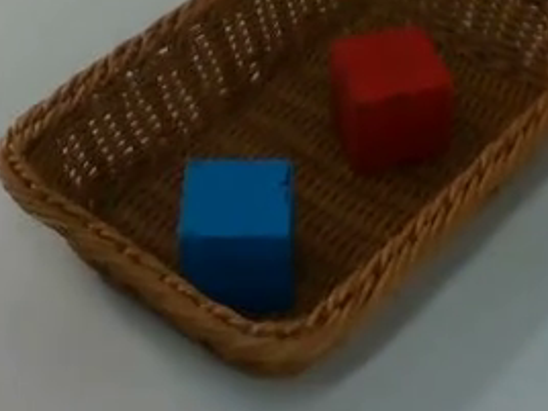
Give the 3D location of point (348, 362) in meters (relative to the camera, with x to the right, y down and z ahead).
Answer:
(0.034, 0.071, 0.562)

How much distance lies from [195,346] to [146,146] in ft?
0.388

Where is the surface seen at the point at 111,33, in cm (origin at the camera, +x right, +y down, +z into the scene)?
(-9.5, -10.1, 72.6)

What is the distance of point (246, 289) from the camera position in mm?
555

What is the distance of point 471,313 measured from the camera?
1.904ft

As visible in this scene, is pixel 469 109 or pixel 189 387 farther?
pixel 469 109

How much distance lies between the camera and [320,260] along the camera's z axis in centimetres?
59.0

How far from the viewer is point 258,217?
54.0 cm

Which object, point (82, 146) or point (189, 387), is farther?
point (82, 146)

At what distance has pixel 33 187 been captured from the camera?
0.550m

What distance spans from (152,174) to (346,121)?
0.102 m

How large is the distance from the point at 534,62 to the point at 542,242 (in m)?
0.112

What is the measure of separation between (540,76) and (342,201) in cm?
13.7

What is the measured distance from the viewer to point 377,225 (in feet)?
1.983

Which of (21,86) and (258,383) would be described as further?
(21,86)

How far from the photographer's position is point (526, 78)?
671 millimetres

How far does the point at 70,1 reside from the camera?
74.8cm
